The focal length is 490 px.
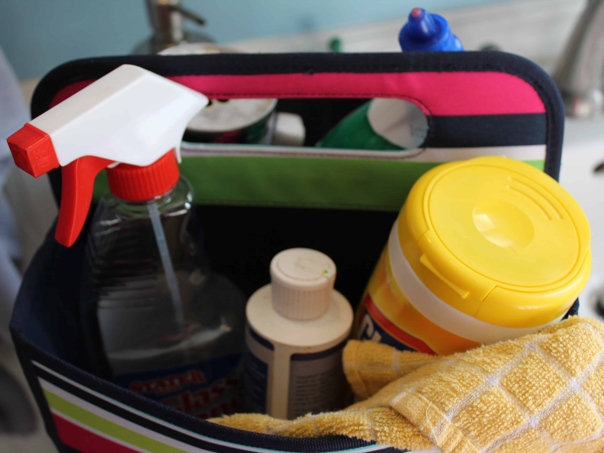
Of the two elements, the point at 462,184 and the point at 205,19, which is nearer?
the point at 462,184

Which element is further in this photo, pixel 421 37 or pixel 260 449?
pixel 421 37

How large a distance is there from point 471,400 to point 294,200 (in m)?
0.18

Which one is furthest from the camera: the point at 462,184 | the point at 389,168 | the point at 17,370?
the point at 17,370

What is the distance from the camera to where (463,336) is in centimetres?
26

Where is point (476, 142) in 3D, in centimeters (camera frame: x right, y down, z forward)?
(11, -5, 31)

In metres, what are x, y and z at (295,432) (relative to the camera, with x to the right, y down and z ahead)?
(0.00, 0.10, 0.25)

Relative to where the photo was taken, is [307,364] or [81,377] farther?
[307,364]

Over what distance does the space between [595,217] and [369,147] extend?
1.41 ft

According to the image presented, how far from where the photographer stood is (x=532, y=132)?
1.02 ft

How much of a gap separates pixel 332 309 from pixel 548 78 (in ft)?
0.64

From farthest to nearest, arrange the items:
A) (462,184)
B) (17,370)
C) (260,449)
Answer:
(17,370)
(462,184)
(260,449)

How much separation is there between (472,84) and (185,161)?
0.63 ft

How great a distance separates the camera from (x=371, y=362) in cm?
29

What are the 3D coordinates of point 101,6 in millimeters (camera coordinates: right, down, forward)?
(-215, -237, 526)

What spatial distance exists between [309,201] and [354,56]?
0.11 m

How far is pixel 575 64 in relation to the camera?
602mm

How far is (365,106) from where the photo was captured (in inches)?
15.5

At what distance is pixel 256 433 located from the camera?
0.22 meters

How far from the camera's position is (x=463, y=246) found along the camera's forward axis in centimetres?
25

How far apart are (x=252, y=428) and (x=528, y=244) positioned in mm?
175

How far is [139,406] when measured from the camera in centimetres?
23

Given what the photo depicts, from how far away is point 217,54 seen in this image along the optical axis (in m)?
0.30
